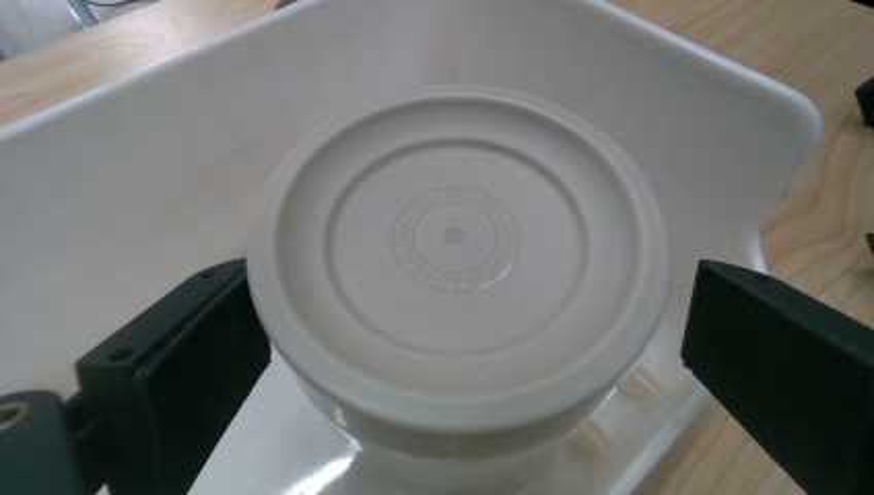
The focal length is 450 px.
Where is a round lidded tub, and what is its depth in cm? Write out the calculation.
Pixel: (458, 269)
Opposite edges: (301, 376), (623, 156)
Size in the image = sqrt((623 - 301)^2 + (376 - 156)^2) = 390 px
True size ≈ 7.4 cm
Depth = focal length * true size / size in the image = 450 * 7.4 / 390 = 8.5 cm
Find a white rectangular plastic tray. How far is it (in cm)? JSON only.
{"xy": [122, 196], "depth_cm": 12.5}
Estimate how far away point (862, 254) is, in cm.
18.3
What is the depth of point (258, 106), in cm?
13.6
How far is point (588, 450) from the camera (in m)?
0.143
